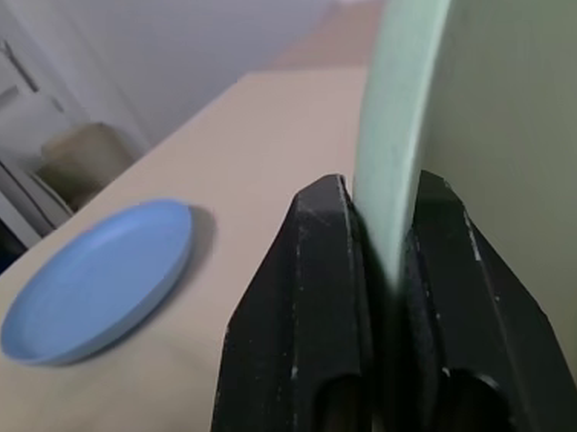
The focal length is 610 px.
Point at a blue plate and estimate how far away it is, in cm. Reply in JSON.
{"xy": [88, 279], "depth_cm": 58.3}
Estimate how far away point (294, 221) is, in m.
0.072
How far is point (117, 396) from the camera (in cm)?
42.6
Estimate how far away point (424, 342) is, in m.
0.063
